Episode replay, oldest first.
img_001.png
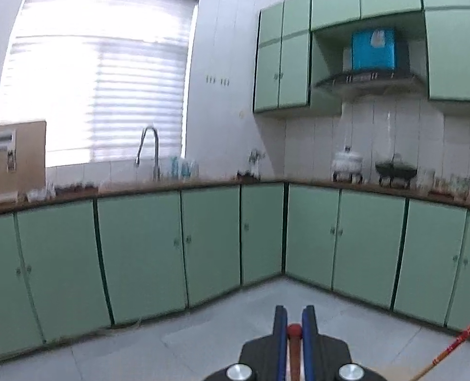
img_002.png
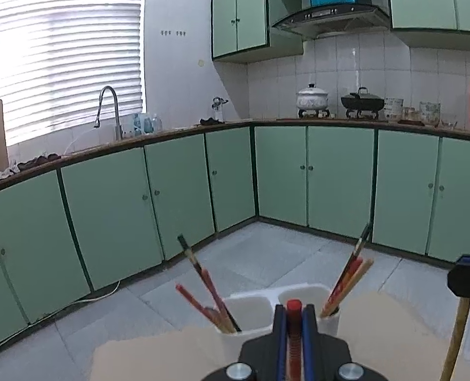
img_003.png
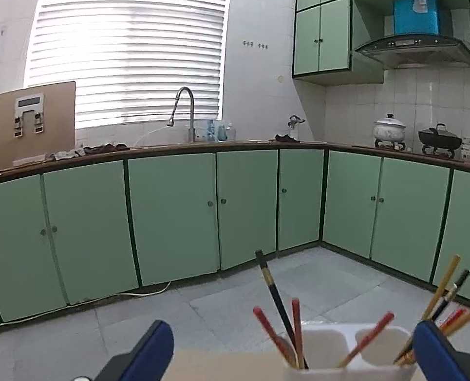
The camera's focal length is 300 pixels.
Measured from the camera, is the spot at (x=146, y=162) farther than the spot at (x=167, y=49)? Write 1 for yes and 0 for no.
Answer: 0
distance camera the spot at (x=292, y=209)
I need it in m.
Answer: about 1.97 meters
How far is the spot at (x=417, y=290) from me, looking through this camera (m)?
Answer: about 1.41 meters
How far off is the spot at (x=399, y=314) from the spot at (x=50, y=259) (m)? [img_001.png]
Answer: about 1.94 meters
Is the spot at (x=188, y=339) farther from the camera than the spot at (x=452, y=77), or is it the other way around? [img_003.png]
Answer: the spot at (x=452, y=77)
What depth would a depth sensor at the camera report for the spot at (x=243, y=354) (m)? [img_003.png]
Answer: about 0.41 meters
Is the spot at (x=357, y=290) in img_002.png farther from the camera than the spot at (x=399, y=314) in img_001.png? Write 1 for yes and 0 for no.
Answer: 0
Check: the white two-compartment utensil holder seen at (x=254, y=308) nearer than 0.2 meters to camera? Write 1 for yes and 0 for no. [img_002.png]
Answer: 0
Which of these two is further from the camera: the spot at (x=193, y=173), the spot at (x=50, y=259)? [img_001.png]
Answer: the spot at (x=193, y=173)
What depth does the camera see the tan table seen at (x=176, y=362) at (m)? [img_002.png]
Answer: about 0.40 meters
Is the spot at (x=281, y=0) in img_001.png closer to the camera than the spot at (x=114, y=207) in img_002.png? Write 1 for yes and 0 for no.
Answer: 0
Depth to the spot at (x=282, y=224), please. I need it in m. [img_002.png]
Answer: about 2.18 meters
